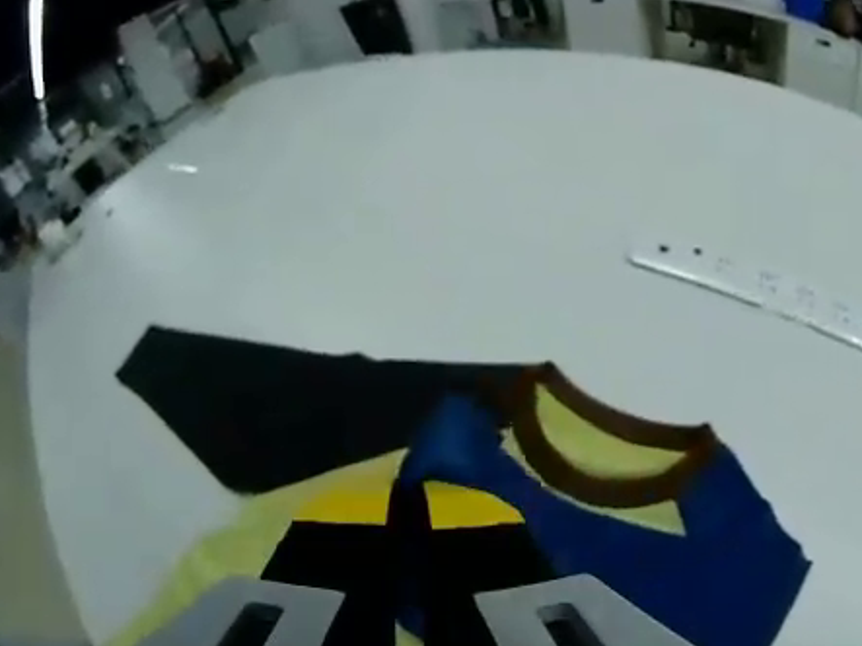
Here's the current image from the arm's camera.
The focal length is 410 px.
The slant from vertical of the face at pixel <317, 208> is 90°.
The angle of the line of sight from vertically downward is 42°.
